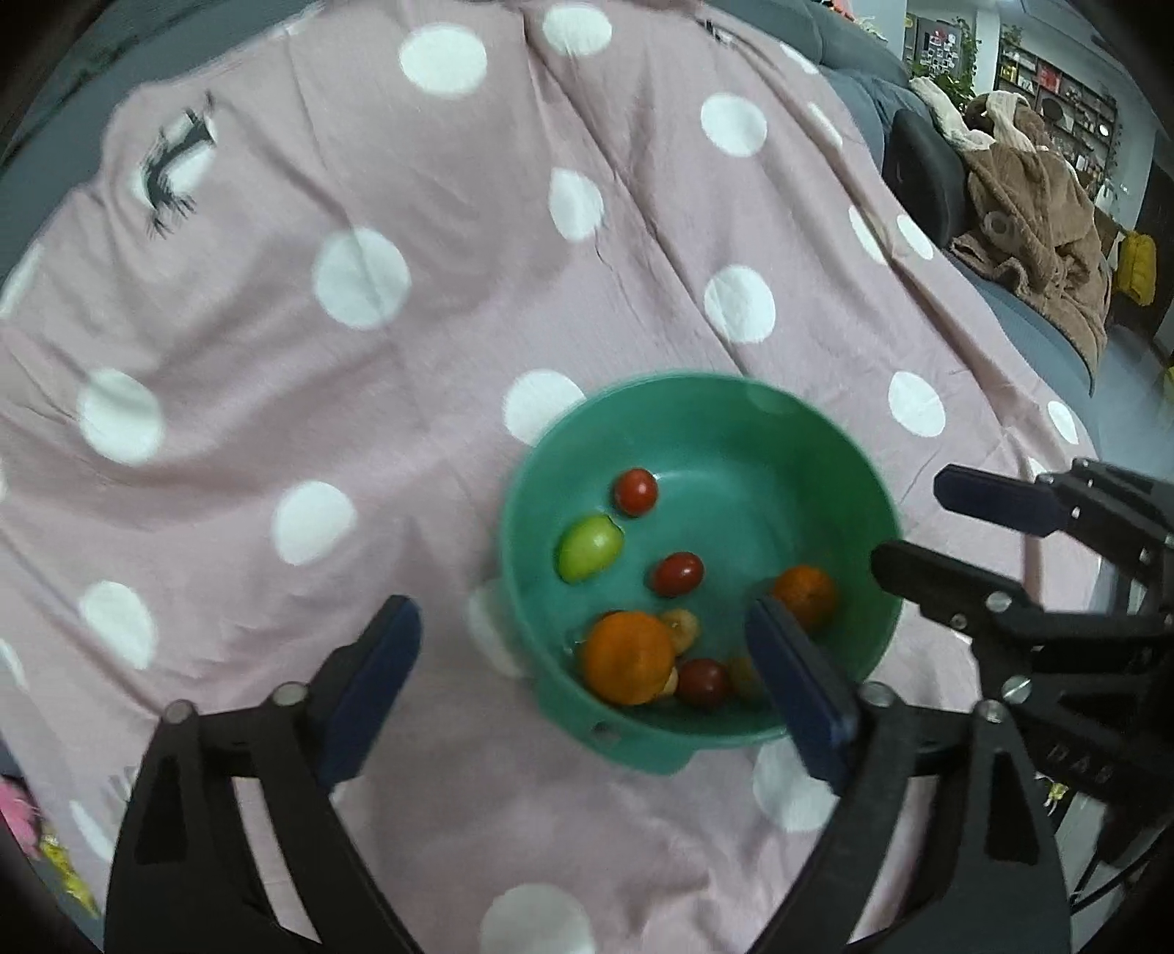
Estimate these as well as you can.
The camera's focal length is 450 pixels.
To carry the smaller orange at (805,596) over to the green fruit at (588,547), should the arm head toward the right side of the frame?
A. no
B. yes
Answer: A. no
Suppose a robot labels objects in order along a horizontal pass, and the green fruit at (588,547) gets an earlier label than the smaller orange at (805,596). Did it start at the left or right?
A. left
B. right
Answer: A. left
